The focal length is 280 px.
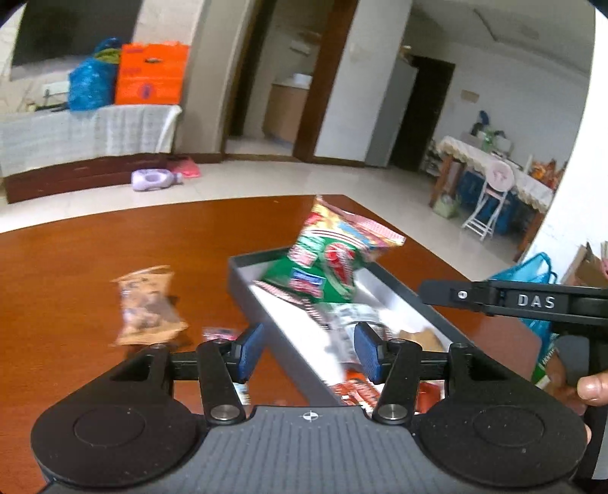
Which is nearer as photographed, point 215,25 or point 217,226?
point 217,226

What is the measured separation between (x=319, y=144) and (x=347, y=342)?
292.9 cm

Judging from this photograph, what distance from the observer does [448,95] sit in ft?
12.855

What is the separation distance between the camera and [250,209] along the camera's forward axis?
492mm

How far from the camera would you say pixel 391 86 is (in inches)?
119.71

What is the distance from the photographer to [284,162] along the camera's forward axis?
8.882 feet

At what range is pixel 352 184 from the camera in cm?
268.9

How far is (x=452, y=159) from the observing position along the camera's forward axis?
8.470 feet

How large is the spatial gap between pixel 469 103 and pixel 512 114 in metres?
0.816

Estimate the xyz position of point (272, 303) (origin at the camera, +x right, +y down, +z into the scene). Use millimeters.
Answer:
(-38, 52, 303)

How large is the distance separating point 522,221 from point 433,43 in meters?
3.395

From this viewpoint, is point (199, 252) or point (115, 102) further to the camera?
point (115, 102)

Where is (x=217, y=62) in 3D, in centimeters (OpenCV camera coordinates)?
(-67.8, -144.3, 169.0)

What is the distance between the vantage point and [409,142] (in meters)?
4.642

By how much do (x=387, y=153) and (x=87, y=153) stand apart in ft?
11.849

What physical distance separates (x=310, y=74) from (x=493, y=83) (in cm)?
294.2

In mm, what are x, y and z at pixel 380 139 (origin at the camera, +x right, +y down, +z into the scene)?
(971, -1547, 3502)

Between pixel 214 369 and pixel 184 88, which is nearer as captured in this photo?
pixel 214 369

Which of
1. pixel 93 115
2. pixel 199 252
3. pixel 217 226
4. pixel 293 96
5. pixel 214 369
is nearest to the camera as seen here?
pixel 214 369

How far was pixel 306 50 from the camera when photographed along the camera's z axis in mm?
3208

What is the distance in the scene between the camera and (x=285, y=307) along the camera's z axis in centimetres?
30.3

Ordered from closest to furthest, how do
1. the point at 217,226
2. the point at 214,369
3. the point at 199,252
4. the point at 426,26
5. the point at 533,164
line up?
the point at 214,369 < the point at 199,252 < the point at 217,226 < the point at 533,164 < the point at 426,26

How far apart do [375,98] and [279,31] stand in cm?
157.8
